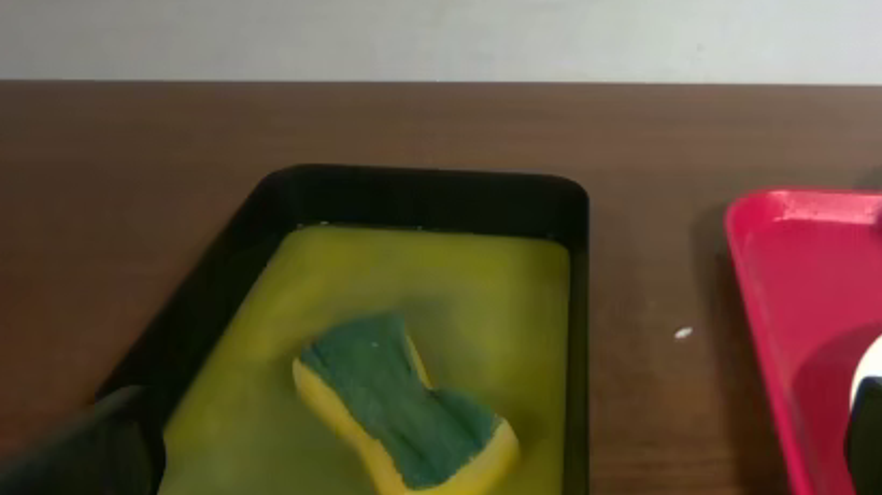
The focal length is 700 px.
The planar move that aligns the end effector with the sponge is 0.028 metres left and 0.132 metres down.
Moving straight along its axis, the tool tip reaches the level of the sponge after 0.119 metres.
